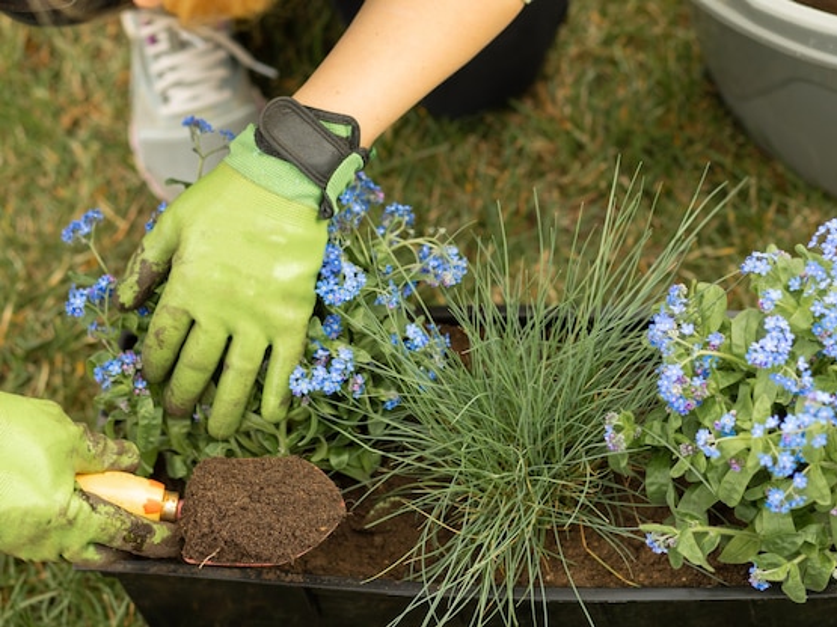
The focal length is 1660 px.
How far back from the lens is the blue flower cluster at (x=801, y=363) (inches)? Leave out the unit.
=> 40.0
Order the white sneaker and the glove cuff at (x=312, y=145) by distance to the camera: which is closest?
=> glove cuff
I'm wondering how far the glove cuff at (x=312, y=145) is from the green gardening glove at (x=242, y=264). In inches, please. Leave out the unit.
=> 3.8
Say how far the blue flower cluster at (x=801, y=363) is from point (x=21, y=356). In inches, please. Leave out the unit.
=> 30.2
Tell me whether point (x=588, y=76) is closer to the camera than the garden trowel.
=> No
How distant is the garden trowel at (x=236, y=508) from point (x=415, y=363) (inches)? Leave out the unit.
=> 6.1
